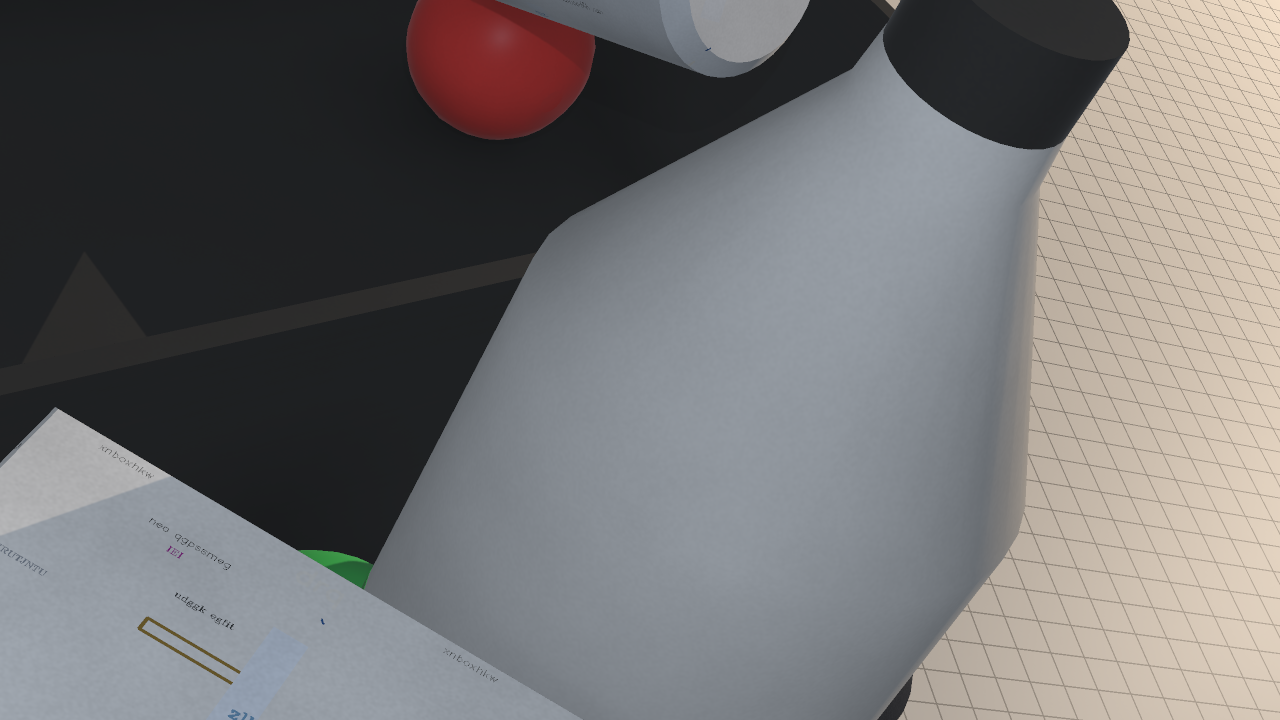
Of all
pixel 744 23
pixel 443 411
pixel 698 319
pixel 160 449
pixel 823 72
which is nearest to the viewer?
pixel 698 319

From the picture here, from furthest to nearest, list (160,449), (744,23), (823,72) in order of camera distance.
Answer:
(823,72)
(744,23)
(160,449)

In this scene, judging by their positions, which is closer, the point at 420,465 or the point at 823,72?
the point at 420,465

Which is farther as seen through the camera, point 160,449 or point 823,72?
point 823,72

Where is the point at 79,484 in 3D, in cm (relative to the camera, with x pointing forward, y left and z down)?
(32.2, 8.2, 1.8)

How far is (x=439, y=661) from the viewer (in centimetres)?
32.7

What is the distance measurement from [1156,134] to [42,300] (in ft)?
1.840

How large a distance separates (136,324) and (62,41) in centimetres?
13.0

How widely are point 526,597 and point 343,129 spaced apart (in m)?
0.434

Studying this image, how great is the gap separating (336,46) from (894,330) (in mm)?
503

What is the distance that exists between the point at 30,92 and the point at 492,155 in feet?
0.528

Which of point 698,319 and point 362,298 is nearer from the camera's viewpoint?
point 698,319

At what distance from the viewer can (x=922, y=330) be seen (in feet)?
1.017

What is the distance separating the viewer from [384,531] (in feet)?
1.920

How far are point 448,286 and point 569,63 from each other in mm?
243

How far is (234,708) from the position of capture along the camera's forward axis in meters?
0.305

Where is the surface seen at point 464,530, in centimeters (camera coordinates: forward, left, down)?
(34.5, 2.7, 2.7)

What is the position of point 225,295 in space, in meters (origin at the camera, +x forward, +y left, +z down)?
(0.662, 0.124, -0.019)

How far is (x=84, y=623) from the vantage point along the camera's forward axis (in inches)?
12.00

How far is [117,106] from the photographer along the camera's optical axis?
2.311 feet

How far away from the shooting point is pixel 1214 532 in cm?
79.5

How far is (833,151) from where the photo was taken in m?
0.310

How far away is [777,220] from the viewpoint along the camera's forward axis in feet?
1.022
